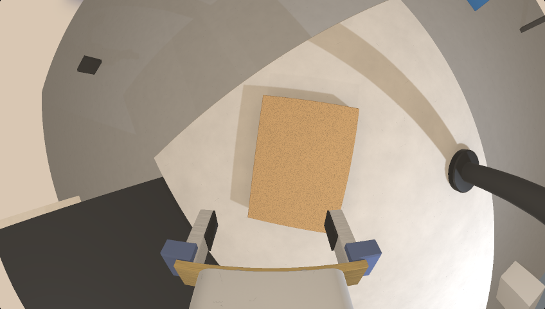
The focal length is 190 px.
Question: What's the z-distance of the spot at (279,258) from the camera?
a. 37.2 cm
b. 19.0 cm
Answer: a.

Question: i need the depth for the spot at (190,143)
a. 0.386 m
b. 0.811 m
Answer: a.

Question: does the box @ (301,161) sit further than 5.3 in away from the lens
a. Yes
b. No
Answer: a.

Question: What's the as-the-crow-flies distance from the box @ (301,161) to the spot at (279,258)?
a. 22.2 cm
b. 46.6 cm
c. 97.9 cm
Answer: a.

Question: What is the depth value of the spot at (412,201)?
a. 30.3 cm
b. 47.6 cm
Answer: a.

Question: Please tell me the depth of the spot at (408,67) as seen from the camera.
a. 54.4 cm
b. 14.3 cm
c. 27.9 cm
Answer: c.

